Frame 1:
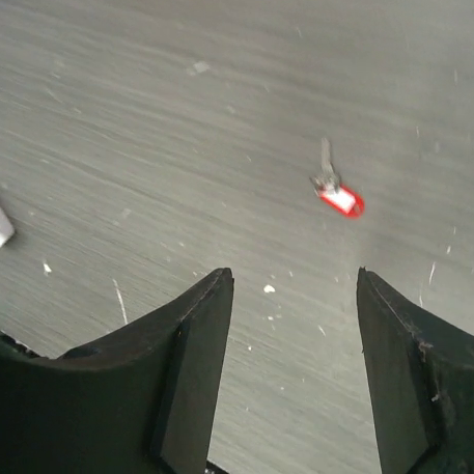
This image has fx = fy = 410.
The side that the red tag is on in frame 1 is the right.
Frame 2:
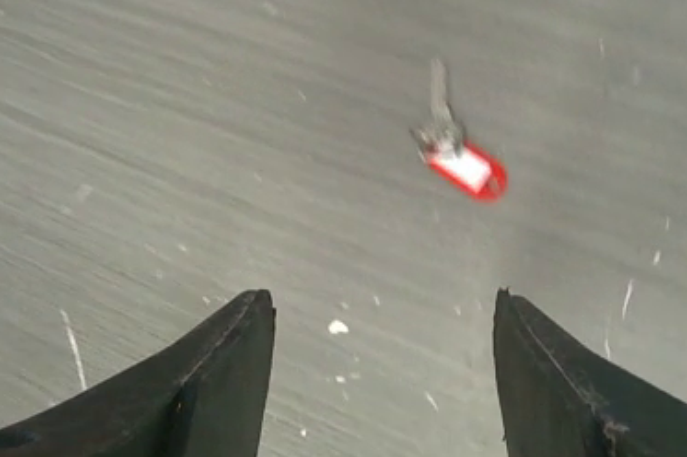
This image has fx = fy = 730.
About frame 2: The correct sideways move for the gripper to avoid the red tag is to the left.
